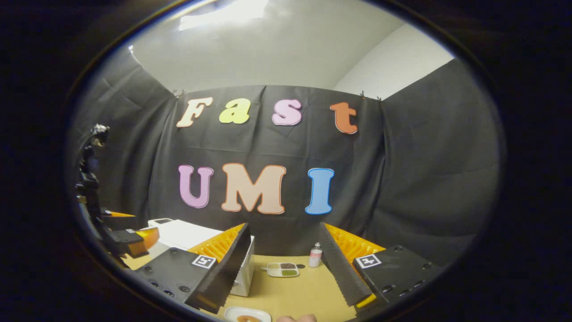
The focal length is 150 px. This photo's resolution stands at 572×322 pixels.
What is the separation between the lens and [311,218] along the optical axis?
0.786 m

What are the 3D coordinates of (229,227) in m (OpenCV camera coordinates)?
(-0.350, 0.433, 0.742)

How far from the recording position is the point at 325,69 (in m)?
1.683

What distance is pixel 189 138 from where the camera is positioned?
0.830m

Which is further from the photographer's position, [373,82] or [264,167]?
[373,82]

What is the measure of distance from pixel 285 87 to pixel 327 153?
0.663 m

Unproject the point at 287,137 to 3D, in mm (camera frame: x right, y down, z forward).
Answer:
(3, -187, 874)

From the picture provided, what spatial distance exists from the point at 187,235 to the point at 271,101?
40.52 inches

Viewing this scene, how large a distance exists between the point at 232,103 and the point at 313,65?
1577 millimetres

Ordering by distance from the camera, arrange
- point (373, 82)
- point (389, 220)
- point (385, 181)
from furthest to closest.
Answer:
1. point (373, 82)
2. point (385, 181)
3. point (389, 220)

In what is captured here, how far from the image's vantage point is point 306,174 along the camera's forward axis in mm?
835

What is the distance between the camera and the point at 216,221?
0.743 metres

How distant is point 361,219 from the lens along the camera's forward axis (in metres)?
0.799

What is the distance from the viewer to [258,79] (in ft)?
6.257

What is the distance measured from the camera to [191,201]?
29.57 inches

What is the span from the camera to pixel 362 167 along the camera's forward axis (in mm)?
833

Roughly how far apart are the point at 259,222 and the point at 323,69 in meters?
2.325

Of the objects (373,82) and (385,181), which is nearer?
(385,181)

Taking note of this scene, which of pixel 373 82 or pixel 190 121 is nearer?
pixel 190 121

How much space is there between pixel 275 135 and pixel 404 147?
82.5 cm

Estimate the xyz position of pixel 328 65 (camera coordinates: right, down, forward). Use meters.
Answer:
(0.616, -1.653, 1.587)

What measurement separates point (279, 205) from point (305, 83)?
2240 mm

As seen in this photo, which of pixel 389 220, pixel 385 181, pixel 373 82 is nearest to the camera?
pixel 389 220
